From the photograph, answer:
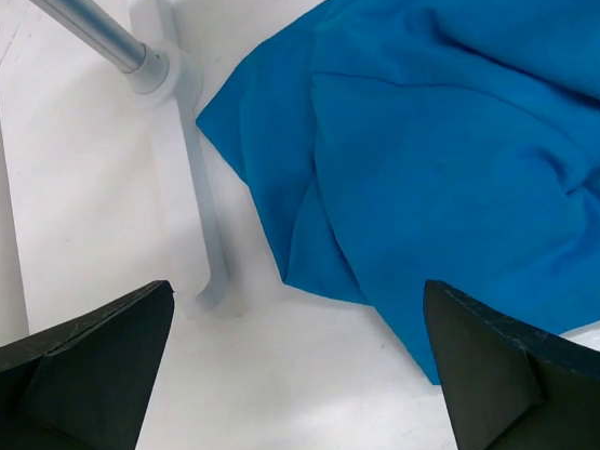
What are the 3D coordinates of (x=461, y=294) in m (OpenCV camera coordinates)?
(0.047, 0.020, 0.121)

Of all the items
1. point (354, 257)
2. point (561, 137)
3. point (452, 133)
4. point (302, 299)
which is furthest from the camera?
point (302, 299)

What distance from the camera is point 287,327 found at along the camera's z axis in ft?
0.856

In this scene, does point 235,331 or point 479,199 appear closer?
point 479,199

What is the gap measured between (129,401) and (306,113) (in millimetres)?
204

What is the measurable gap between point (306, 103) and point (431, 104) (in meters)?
0.091

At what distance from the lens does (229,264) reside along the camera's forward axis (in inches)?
11.33

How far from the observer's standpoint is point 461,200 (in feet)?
0.636

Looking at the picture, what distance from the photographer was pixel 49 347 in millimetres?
87

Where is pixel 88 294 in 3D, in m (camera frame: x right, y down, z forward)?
(-0.169, 0.056, 0.337)

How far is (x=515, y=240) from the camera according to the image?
0.183 metres

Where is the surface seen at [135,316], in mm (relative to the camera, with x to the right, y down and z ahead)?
(-47, 26, 121)

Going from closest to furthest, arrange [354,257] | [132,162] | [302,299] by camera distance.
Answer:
[354,257]
[302,299]
[132,162]

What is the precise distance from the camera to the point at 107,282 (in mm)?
331

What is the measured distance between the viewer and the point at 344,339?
9.61 inches

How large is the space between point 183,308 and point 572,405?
9.84 inches

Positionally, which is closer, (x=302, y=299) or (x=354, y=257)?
(x=354, y=257)

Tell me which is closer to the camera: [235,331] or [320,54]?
[320,54]

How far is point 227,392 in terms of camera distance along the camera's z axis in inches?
10.57

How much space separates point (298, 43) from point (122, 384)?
0.802ft

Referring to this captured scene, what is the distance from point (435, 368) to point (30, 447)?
17.9 cm

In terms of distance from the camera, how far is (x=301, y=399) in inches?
9.74

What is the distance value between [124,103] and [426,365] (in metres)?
0.314
